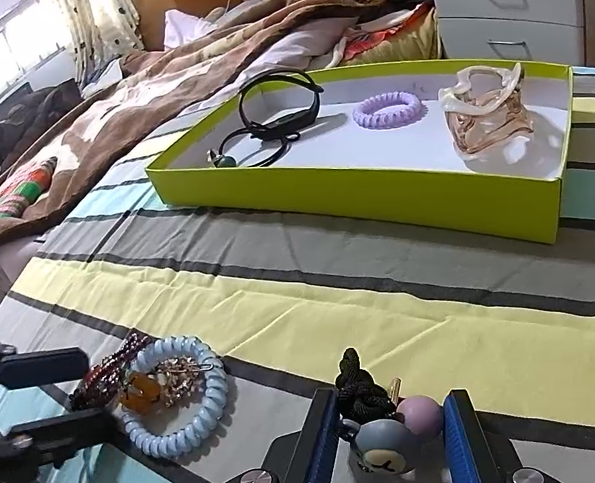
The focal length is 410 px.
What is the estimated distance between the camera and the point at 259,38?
933 mm

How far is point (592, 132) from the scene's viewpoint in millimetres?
199

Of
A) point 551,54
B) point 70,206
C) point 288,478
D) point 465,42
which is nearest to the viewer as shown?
point 288,478

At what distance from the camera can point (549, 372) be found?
11.0 centimetres

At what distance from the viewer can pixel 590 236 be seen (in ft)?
0.469

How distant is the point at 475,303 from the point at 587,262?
0.053 metres

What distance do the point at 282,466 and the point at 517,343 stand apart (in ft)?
0.303

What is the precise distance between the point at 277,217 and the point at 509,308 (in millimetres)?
141

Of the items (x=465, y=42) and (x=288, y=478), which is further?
(x=465, y=42)

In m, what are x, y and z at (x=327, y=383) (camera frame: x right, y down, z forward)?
(0.010, 0.052, 0.143)

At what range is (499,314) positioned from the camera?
135 millimetres

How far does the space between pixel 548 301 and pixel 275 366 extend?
0.110 meters

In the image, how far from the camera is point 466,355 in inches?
5.04

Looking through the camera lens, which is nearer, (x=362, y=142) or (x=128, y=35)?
(x=362, y=142)

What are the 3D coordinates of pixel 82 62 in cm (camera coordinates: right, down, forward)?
(-149.2, -121.9, 227.6)

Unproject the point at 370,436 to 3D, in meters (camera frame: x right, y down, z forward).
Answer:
(0.018, 0.051, 0.097)

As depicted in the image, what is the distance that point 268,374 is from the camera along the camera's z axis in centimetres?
15.6

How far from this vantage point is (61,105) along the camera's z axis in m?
2.142

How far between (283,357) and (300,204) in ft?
0.296

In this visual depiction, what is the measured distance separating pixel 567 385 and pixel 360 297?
0.090 metres

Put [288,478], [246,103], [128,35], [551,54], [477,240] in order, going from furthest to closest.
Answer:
[128,35]
[551,54]
[246,103]
[477,240]
[288,478]

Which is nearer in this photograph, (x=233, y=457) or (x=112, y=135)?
(x=233, y=457)

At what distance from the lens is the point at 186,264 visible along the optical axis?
9.34 inches
